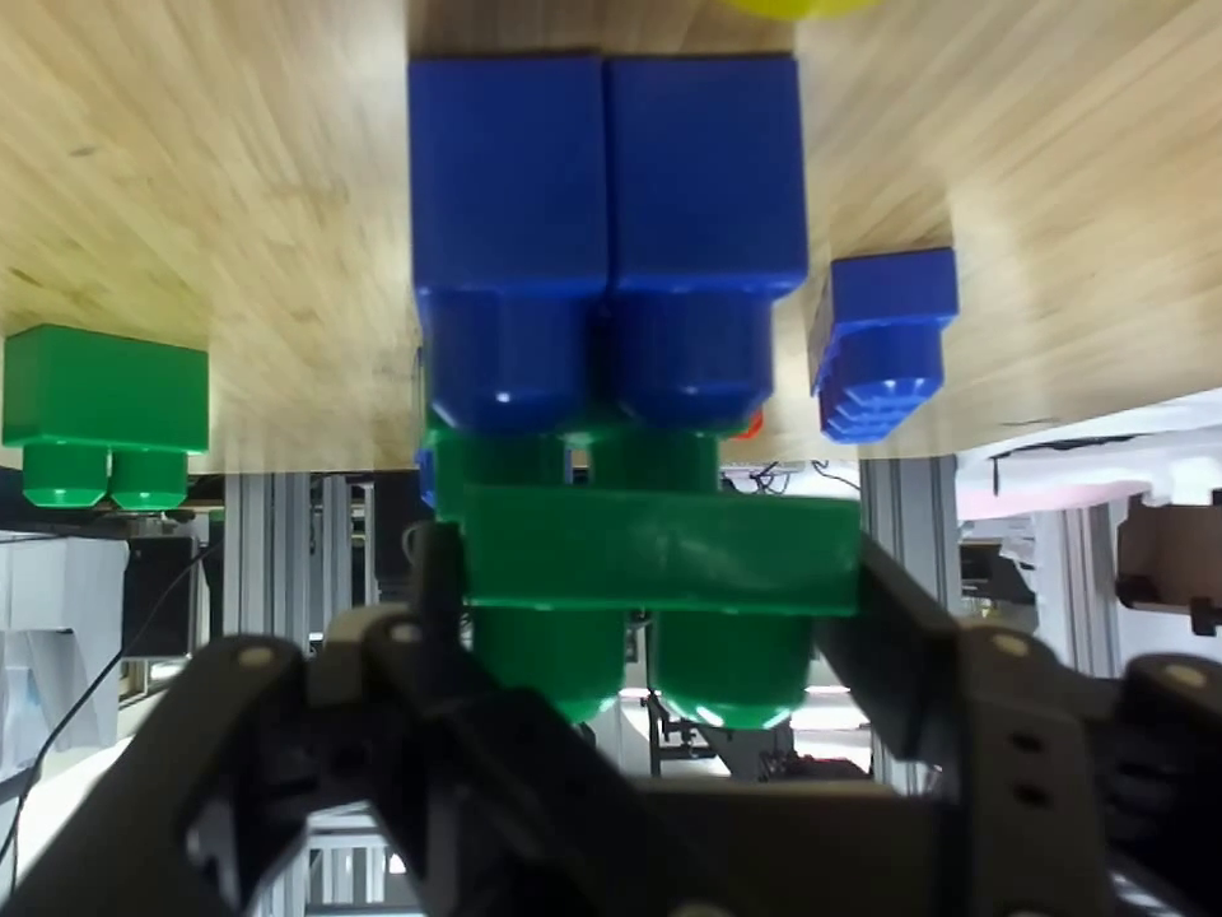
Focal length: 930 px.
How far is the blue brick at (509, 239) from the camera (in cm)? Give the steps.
True size ≈ 5.8 cm
Edges: (505, 59), (515, 433)
Size in pixels = √((515 − 505)² + (433 − 59)²) = 374 px
Distance = focal length × true size / size in pixels = 930 × 5.8 / 374 = 14.4 cm
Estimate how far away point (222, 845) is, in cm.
9.0
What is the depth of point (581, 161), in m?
0.144
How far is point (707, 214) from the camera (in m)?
0.145
